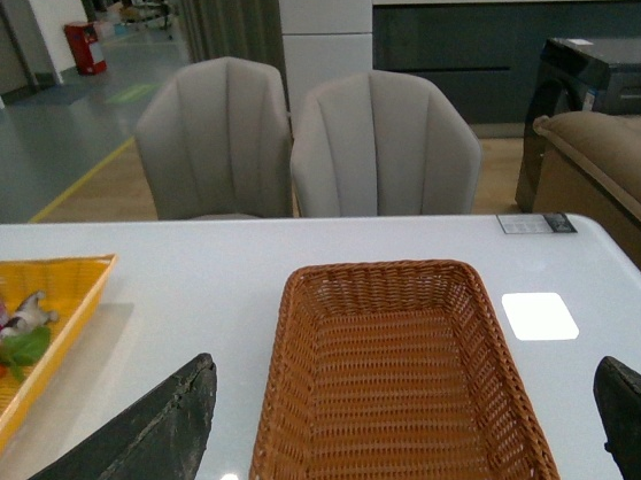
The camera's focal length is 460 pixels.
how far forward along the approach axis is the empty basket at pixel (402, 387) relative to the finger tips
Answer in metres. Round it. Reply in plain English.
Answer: The approach depth from the fingertips to the empty basket at pixel (402, 387) is about 0.30 metres.
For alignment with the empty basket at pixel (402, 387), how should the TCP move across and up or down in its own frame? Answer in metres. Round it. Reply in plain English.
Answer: The alignment correction needed for the empty basket at pixel (402, 387) in the gripper's frame is 0.03 metres right and 0.30 metres down.
